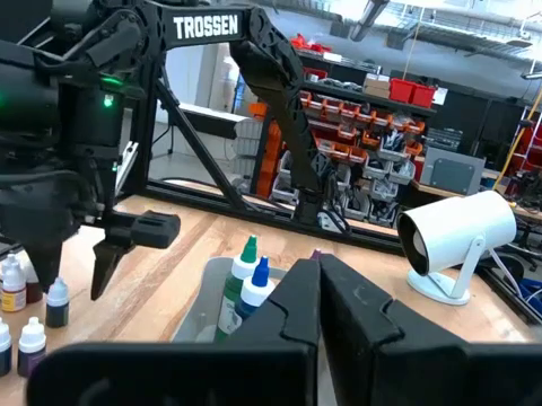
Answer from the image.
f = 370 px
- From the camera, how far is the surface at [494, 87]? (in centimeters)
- Around 401 cm.
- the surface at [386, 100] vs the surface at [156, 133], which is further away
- I'd go with the surface at [156, 133].
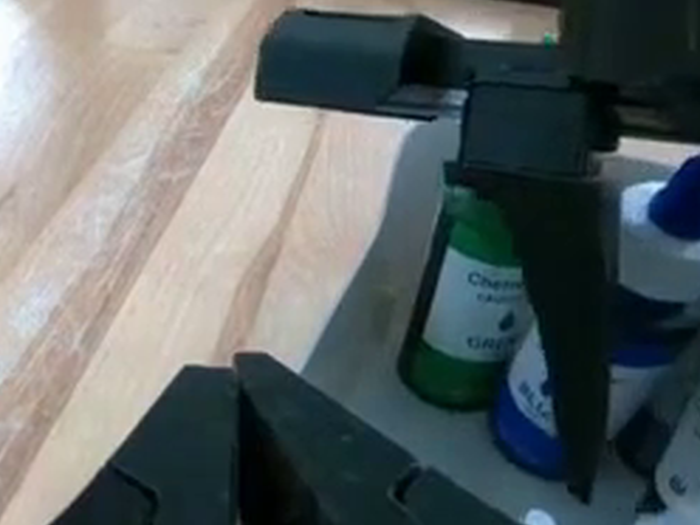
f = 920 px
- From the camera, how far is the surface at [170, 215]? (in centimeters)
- Around 38 cm.
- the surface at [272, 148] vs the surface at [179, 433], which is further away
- I'd go with the surface at [272, 148].
